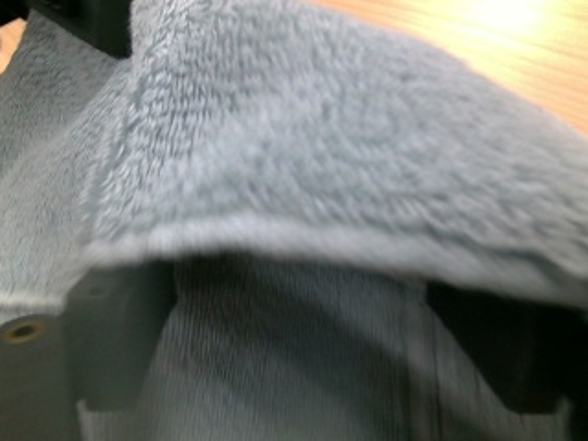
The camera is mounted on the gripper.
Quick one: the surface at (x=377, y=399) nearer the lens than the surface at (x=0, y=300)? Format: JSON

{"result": true}

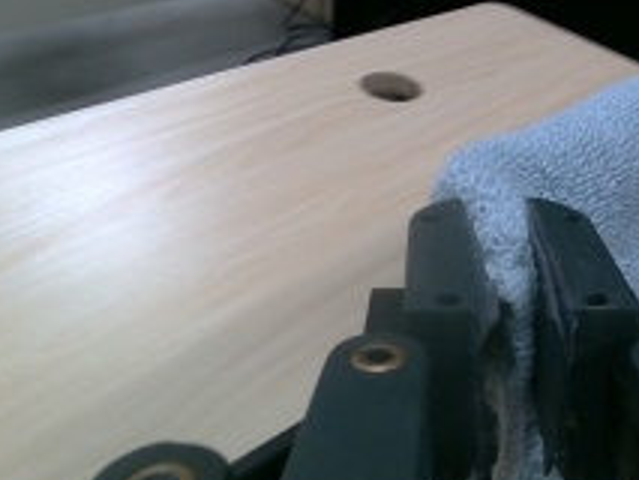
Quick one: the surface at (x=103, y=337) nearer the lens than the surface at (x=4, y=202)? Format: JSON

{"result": true}

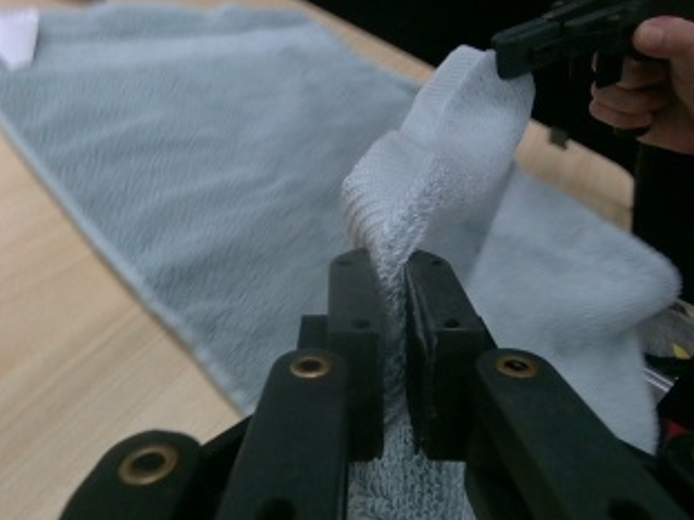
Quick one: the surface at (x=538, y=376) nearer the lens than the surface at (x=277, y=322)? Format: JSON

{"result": true}

